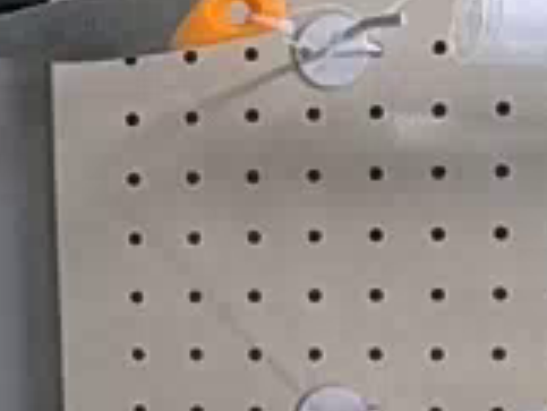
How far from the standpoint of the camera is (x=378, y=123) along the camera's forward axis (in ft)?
1.188

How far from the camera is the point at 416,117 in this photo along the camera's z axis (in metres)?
0.363

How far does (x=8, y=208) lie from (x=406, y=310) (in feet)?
0.692

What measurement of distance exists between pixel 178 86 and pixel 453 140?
132 mm

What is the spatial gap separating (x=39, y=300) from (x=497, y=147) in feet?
0.797

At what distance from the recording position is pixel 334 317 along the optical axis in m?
0.365

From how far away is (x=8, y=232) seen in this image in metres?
0.382

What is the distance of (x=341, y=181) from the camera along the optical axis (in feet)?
1.189

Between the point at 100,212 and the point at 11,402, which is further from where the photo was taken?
the point at 11,402

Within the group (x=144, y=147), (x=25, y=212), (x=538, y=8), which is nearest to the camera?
(x=538, y=8)

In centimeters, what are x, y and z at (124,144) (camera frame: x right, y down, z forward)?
(-7.4, -3.0, 35.5)

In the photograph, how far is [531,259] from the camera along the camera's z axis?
14.56 inches

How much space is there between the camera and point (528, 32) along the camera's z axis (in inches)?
9.67

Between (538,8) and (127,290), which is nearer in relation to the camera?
(538,8)

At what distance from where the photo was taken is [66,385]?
1.178 feet

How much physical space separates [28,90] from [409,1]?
0.194m

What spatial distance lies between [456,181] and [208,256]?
122 millimetres

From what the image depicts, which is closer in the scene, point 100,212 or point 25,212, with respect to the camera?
point 100,212

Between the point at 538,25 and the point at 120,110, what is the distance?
19.0cm

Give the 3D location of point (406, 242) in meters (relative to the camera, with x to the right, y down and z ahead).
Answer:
(0.061, 0.018, 0.366)

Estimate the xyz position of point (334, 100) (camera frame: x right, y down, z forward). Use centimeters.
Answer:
(2.7, -4.9, 36.0)

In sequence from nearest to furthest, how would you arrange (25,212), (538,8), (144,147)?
(538,8)
(144,147)
(25,212)

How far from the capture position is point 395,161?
0.364 meters
